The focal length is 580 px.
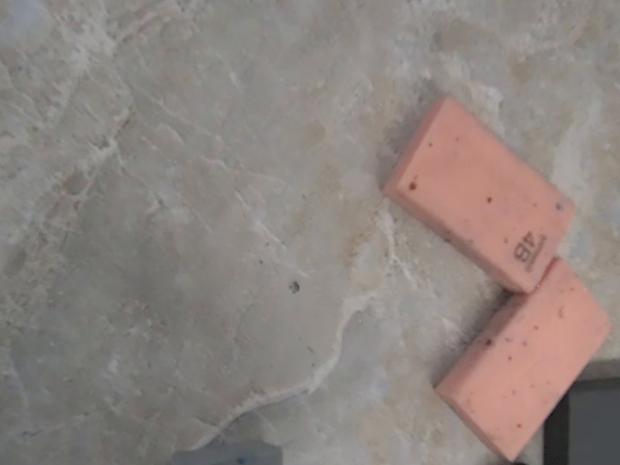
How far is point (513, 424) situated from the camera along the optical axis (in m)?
0.142

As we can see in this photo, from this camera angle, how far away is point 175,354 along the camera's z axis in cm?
12.6

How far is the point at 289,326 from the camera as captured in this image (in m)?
0.135

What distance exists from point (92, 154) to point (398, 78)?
7.3 centimetres

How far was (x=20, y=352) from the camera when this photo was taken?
117 mm

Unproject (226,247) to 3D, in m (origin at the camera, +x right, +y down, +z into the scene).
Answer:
(-0.019, 0.004, 0.131)

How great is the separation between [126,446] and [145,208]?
0.050 meters

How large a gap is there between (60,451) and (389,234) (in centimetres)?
8.9

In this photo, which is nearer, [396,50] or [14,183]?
[14,183]

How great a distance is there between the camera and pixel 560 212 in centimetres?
14.7

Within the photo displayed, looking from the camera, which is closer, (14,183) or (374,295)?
(14,183)

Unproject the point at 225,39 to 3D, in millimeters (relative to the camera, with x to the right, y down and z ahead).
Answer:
(-19, -39, 132)

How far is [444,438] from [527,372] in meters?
0.026

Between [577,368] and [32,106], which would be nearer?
[32,106]

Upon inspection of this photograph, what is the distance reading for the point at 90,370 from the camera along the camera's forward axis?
12.1 centimetres

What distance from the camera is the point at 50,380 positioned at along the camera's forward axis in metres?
0.118

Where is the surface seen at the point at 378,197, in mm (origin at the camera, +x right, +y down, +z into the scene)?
(16, -7, 143)

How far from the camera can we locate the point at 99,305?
0.122 m

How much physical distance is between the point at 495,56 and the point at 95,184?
102 mm

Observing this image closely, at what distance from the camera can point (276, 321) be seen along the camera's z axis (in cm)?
13.4

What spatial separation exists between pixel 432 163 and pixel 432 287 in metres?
0.030
